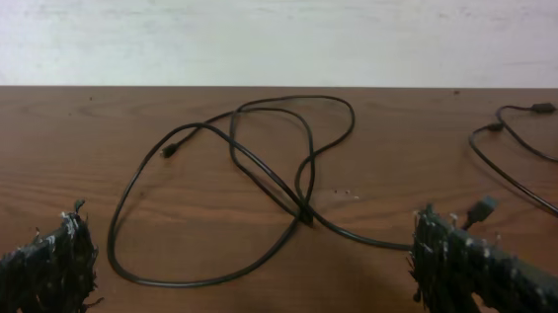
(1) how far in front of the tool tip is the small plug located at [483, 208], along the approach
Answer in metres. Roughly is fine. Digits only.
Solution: 0.18
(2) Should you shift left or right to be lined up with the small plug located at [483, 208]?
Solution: right
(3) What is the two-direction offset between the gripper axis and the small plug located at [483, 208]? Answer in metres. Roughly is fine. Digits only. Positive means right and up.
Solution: 0.23, -0.12
